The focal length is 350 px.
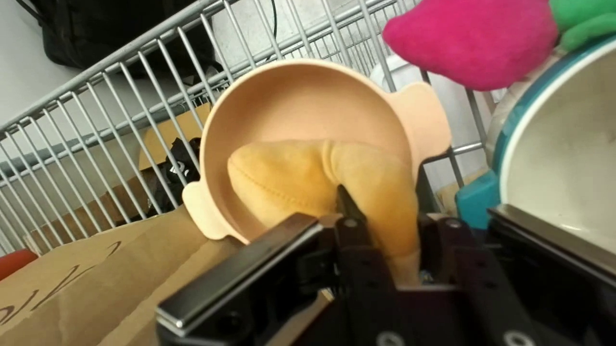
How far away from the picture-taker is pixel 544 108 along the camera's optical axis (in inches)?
7.13

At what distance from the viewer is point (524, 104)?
15.1 cm

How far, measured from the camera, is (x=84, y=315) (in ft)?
0.512

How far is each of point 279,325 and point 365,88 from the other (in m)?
0.117

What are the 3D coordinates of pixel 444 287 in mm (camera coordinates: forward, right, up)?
(92, 36, -30)

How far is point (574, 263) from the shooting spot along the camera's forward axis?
0.102 m

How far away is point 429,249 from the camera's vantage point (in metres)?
0.103

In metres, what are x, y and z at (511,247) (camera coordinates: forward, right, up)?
(0.113, 0.065, -0.024)

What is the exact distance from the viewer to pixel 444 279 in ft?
0.315

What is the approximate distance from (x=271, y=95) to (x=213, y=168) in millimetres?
54

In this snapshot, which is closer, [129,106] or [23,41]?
[23,41]

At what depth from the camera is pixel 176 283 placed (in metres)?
0.190

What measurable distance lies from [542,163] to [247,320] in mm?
186

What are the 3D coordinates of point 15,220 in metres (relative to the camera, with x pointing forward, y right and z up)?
(0.510, -0.421, -0.069)

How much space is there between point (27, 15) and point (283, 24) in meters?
0.550

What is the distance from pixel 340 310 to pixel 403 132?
0.362 feet

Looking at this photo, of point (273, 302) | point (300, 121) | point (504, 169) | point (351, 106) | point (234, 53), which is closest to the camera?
point (273, 302)

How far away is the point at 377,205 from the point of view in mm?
143

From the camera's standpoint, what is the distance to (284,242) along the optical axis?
0.370 feet

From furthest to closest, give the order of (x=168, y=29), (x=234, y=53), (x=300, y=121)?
(x=234, y=53)
(x=168, y=29)
(x=300, y=121)

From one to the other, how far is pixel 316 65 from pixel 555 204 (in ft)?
0.507

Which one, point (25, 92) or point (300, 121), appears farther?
point (25, 92)

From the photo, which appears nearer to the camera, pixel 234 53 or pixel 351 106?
pixel 351 106
